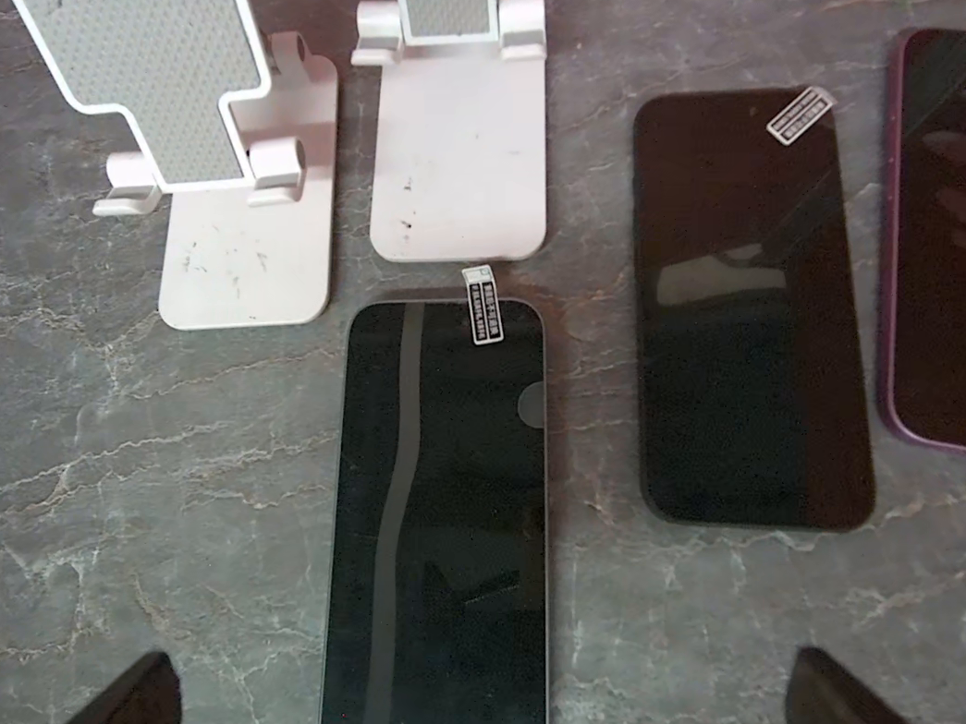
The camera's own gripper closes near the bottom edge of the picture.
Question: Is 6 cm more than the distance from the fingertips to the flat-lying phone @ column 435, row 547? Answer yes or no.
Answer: no

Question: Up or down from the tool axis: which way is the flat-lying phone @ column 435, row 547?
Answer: down

